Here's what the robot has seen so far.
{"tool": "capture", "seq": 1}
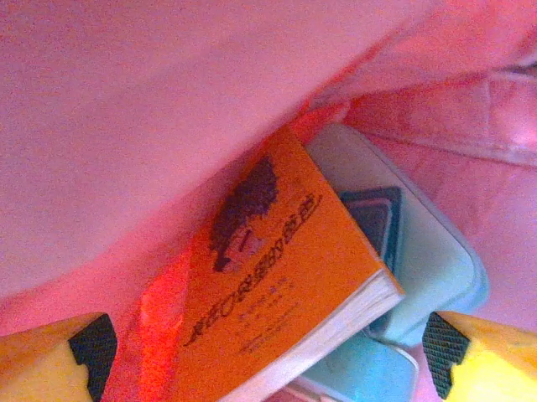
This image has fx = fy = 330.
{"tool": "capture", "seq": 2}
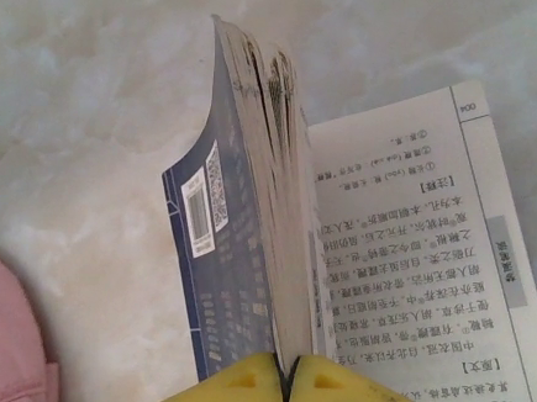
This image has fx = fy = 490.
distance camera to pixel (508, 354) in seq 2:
16.4 centimetres
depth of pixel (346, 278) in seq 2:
19.0 centimetres
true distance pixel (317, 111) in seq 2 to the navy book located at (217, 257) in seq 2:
8.7 centimetres
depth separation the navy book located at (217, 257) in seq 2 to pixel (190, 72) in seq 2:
8.3 centimetres
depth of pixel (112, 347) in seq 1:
9.4 centimetres
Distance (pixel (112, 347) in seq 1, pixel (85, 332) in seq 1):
1.7 centimetres
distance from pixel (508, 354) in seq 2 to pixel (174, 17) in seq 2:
21.3 centimetres
